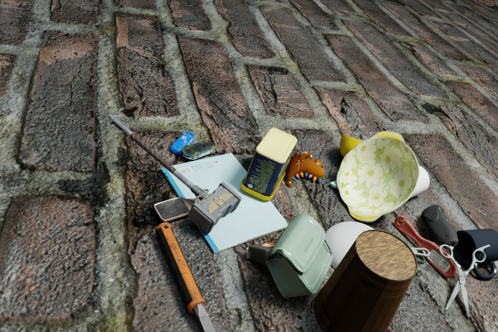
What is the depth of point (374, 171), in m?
0.977
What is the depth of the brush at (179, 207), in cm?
87.6
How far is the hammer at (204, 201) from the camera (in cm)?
87.9
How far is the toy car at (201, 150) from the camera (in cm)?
101.8
